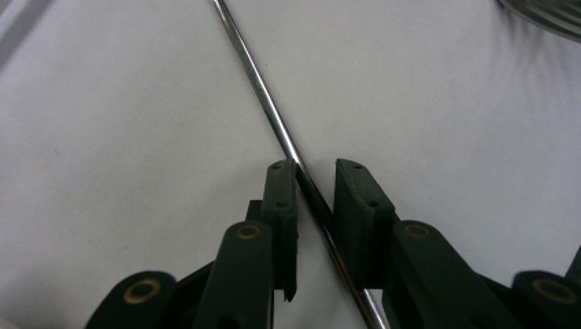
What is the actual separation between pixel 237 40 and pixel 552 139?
12.9 cm

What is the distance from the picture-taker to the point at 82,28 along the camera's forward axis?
0.375ft

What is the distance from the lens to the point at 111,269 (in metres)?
0.11

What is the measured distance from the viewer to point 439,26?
0.387 ft

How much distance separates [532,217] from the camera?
0.370 feet

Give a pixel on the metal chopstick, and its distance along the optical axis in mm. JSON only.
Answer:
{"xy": [274, 126], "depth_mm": 113}

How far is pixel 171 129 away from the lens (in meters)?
0.11

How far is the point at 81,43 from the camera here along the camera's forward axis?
114mm

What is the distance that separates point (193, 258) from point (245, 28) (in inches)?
3.54

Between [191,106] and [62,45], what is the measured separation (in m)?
0.06

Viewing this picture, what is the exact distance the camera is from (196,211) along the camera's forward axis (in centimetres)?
11.0

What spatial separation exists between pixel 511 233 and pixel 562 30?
0.08m

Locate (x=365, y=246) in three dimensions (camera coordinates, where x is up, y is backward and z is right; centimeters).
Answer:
(-1.9, -6.9, 1.7)

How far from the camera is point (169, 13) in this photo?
0.12 m

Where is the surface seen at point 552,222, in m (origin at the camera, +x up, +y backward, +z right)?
(-0.022, -0.113, 0.100)
